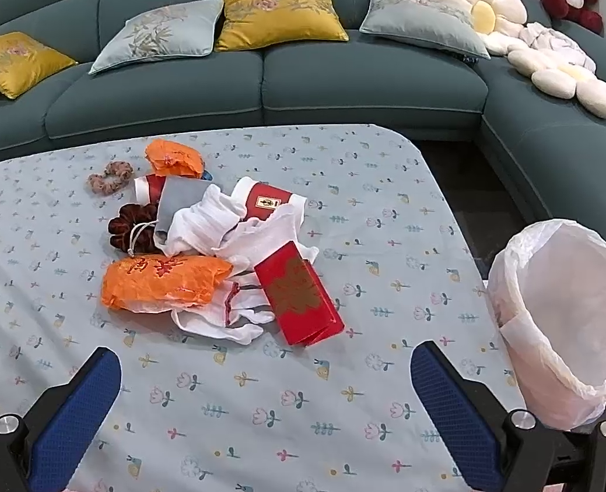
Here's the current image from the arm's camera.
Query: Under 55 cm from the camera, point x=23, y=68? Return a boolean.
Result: False
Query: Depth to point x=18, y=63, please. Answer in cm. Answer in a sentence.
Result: The camera is separated from point x=18, y=63 by 91.1 cm.
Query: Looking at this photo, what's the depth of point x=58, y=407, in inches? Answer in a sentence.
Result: The range from the camera to point x=58, y=407 is 2.8 in.
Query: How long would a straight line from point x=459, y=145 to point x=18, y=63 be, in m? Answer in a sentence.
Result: distance from point x=459, y=145 to point x=18, y=63 is roughly 1.792 m
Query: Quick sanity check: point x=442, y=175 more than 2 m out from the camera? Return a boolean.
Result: False
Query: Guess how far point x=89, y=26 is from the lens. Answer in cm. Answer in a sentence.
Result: In this image, the depth of point x=89, y=26 is roughly 113.6 cm.
